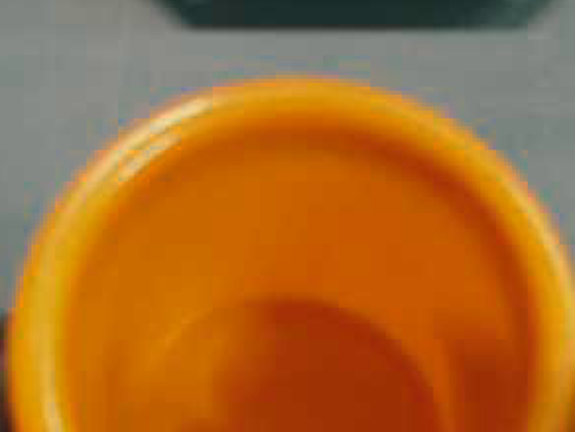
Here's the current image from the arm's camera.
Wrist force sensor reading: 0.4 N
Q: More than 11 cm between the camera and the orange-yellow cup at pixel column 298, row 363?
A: Yes.
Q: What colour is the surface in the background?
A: The surface in the background is grey.
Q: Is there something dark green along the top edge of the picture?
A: Yes, part of a dark green object shows at the top.
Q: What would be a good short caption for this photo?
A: Looking down into a glossy orange cup
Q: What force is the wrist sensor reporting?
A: 0.4 N
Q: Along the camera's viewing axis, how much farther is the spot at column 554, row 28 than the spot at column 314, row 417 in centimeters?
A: 14.1 cm.
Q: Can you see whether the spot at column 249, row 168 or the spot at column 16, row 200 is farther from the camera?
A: The spot at column 16, row 200.
